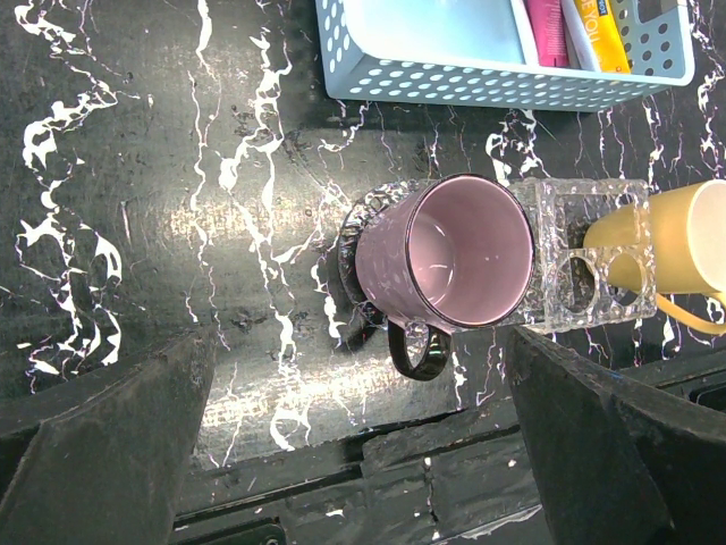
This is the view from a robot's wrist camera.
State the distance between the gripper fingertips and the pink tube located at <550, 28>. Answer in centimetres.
38.3 cm
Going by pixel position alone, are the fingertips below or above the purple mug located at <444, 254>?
Below
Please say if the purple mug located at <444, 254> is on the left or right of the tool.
Right
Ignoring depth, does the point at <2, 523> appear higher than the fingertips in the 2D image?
No
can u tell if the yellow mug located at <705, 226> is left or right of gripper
Right
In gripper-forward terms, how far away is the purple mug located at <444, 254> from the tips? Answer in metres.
0.166 m
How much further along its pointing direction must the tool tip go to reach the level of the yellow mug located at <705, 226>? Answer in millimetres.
166 mm
